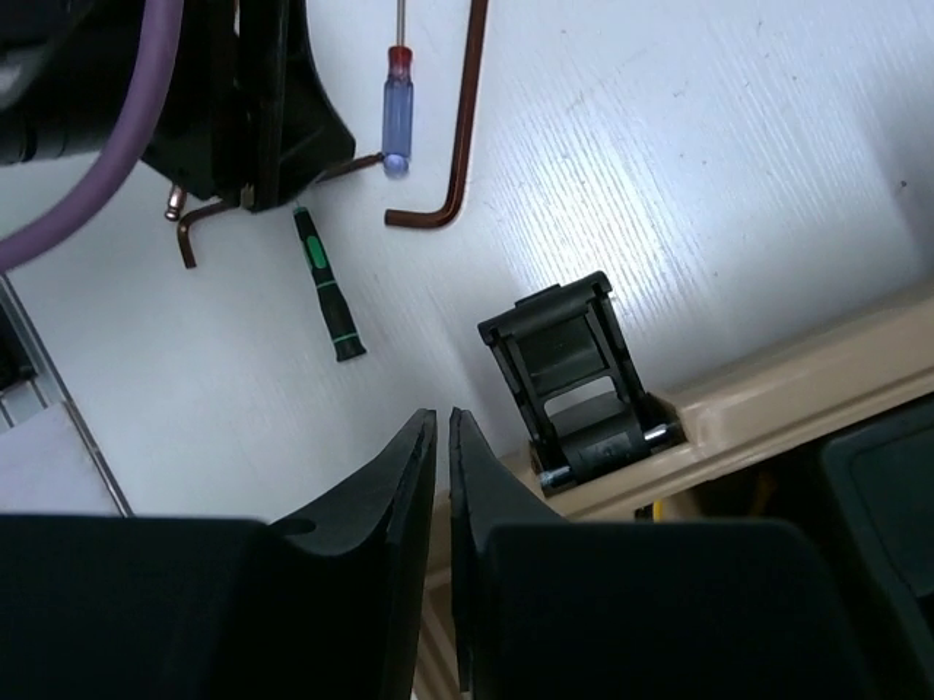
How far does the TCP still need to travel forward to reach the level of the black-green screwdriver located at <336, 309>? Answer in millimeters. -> 164 millimeters.
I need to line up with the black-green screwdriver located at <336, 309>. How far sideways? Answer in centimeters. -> Left: 7.6 centimeters.
